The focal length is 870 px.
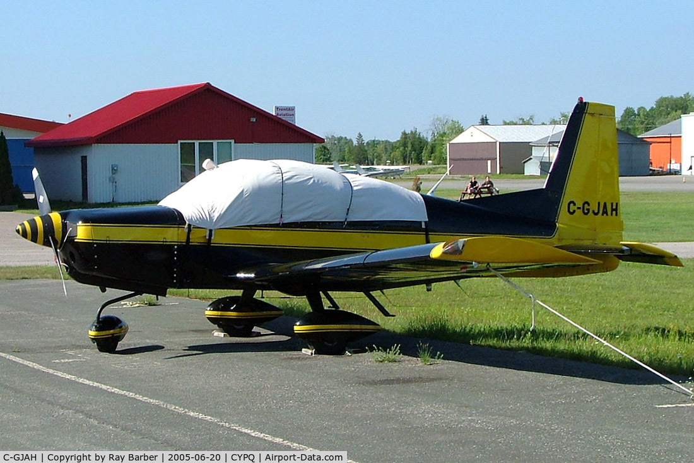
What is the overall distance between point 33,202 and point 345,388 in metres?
35.7

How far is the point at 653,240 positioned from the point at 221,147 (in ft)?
66.7

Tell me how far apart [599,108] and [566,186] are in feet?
3.42

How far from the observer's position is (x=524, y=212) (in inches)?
412

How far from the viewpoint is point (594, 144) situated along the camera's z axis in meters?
10.5

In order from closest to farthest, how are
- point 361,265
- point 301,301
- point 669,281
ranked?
point 361,265 < point 301,301 < point 669,281

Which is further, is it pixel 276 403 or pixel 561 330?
pixel 561 330

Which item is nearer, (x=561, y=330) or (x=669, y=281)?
(x=561, y=330)

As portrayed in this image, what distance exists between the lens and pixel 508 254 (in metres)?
6.76

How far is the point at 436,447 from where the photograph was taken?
18.7 ft

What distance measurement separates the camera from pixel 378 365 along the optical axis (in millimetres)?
8508

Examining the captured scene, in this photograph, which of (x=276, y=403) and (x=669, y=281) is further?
(x=669, y=281)

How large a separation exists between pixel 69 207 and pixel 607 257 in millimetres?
28328

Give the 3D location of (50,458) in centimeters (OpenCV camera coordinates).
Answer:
(-182, 139, 532)

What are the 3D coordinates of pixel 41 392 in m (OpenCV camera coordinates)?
(-2.55, 1.34, 7.22)

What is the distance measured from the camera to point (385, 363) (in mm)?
8586

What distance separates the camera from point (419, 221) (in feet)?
32.6

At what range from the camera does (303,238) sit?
9508mm

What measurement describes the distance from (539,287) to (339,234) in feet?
20.5

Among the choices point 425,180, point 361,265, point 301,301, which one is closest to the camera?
point 361,265

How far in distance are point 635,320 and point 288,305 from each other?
4.71m

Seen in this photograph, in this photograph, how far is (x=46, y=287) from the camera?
48.1 ft

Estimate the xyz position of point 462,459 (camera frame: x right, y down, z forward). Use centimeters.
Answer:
(72, 143, 545)
